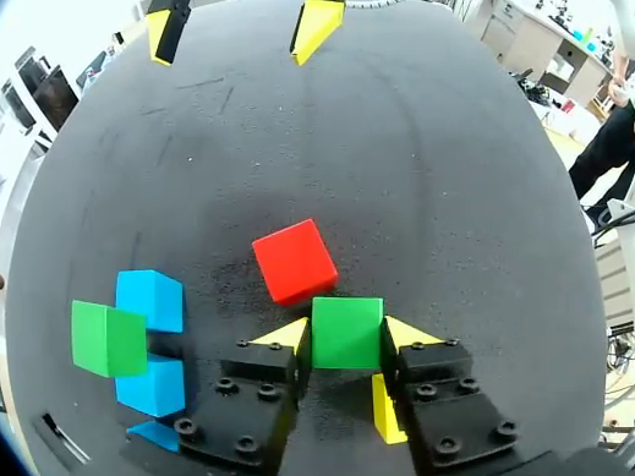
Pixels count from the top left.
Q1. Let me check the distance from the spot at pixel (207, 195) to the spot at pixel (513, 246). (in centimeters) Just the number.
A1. 21.4

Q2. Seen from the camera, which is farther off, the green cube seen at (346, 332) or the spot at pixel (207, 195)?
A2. spot at pixel (207, 195)

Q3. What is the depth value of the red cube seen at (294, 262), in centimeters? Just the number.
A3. 11.4

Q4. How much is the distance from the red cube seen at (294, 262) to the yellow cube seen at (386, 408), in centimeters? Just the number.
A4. 7.6

